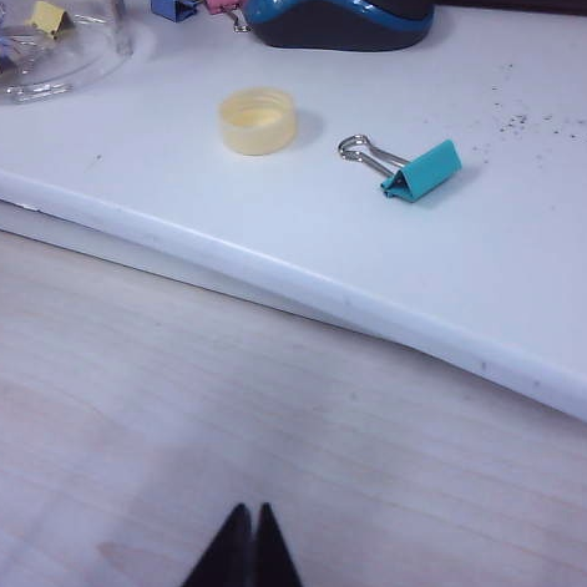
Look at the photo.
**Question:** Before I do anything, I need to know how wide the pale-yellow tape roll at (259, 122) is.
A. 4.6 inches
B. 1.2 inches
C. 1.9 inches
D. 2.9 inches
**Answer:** B

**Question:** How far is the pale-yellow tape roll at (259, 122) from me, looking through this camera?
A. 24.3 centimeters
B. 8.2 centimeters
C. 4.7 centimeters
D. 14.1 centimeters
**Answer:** A

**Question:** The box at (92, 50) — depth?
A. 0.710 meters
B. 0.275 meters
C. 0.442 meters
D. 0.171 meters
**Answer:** B

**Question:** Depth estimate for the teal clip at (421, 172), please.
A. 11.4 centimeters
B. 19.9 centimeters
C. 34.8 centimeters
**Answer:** B

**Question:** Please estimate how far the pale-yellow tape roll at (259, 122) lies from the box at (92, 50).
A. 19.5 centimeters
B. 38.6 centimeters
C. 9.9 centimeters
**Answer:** C

